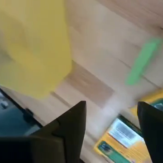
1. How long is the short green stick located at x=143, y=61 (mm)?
64 millimetres.
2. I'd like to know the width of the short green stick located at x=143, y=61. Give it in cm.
1.5 centimetres.
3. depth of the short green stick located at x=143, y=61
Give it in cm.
16.7 centimetres.
